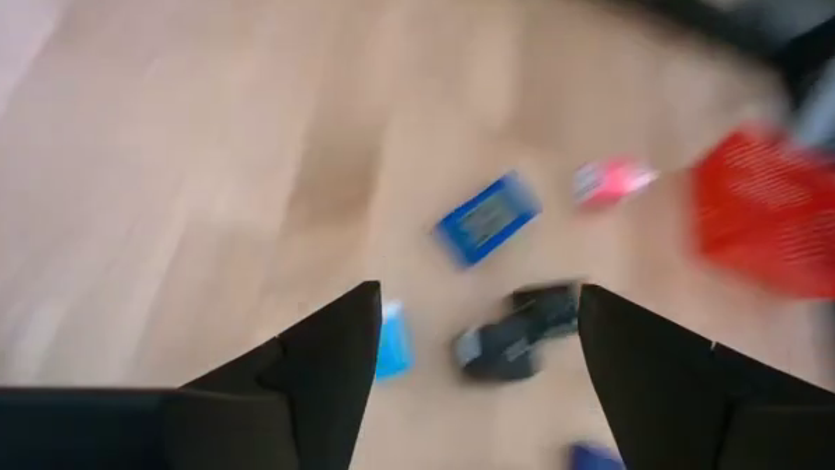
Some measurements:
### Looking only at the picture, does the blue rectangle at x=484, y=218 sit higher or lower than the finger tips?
higher

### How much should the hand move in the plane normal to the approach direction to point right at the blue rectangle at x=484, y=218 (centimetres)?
right by 2.0 and down by 4.1

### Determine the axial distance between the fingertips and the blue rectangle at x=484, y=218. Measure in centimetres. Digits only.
17.7

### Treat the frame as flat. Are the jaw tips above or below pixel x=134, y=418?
above

